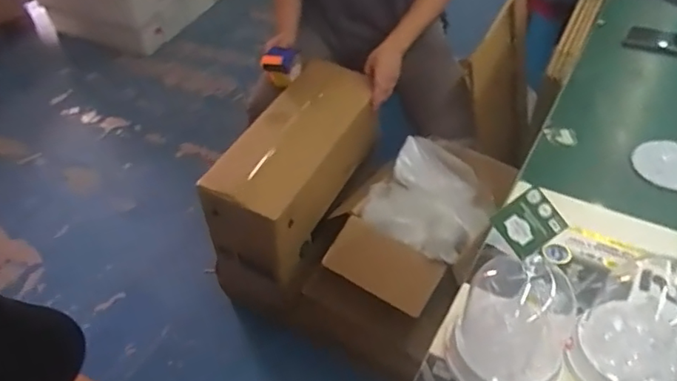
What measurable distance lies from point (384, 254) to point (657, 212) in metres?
0.54

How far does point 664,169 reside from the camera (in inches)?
40.45

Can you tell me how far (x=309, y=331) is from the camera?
1.53 meters

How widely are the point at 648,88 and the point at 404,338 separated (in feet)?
2.57

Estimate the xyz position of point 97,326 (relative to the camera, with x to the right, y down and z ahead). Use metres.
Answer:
(-0.752, 0.424, 1.713)

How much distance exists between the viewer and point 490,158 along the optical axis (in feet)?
4.67

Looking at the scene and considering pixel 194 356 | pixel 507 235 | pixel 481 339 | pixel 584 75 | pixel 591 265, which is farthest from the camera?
pixel 194 356

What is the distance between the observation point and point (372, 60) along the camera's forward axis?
146.2cm

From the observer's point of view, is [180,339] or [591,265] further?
[180,339]

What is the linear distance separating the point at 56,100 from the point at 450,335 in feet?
7.85

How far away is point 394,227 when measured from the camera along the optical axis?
1.32 metres

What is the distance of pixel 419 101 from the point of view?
204.1cm

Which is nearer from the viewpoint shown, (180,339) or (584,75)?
(584,75)

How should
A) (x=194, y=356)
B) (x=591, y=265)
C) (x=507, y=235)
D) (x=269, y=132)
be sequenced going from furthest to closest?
(x=194, y=356) → (x=269, y=132) → (x=591, y=265) → (x=507, y=235)

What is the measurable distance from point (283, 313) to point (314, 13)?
0.88m

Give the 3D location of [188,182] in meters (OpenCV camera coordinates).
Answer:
(-0.581, -0.031, 2.149)

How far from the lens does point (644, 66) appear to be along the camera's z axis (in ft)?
4.10

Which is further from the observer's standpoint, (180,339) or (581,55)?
(180,339)

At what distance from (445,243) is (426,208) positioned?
0.748ft

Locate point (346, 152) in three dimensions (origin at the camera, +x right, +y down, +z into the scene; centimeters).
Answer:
(1.9, -9.3, 135.4)

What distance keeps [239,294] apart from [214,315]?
0.463 feet

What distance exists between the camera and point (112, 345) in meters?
1.67

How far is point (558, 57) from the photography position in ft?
4.21
